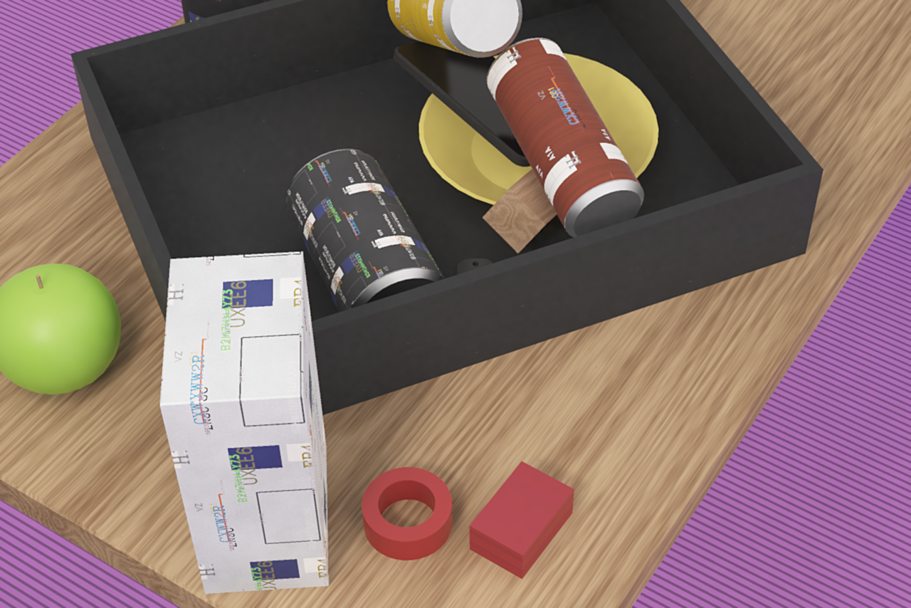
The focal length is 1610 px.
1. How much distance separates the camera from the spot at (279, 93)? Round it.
Maybe 116 cm.
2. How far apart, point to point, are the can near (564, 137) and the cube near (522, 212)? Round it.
Estimated: 5 cm.
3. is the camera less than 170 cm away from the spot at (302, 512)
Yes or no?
Yes
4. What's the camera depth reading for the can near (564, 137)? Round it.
Approximately 98 cm.
